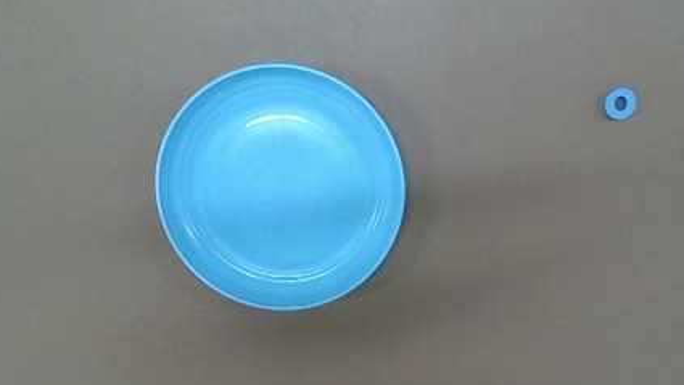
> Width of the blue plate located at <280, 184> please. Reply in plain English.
The width across the blue plate located at <280, 184> works out to 19.8cm.
